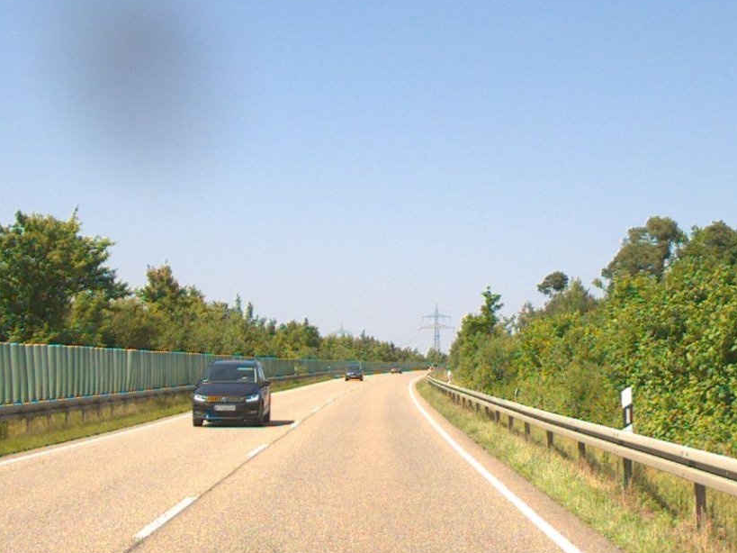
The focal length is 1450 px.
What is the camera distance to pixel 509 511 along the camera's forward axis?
50.6 ft

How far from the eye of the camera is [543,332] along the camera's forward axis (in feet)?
180

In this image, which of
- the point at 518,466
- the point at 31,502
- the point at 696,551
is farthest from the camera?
the point at 518,466

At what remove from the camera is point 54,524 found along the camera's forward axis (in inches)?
553

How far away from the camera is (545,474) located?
753 inches

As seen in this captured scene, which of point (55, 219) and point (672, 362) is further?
point (55, 219)

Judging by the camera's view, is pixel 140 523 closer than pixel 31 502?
Yes

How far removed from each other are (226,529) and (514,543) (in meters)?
2.79

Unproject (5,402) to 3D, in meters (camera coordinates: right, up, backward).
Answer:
(-7.40, -2.44, -29.75)

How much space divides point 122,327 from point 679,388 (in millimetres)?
33691

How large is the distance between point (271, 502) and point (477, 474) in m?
5.18

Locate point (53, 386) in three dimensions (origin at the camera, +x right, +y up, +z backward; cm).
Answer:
(-741, -248, -3431)

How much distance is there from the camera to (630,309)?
36.4 meters

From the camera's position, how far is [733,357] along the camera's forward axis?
26.6 m

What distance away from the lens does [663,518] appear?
559 inches

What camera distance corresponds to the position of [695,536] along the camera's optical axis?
13.4m

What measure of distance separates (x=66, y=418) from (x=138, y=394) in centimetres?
806

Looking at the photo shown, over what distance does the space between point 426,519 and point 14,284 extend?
3730 centimetres

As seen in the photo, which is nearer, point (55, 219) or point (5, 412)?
point (5, 412)

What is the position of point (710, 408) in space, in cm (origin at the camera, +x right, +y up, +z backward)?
(664, -243, -2795)

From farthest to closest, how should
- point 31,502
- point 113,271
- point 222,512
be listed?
point 113,271, point 31,502, point 222,512

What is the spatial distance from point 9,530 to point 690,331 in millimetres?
18765

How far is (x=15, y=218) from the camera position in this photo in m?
49.6
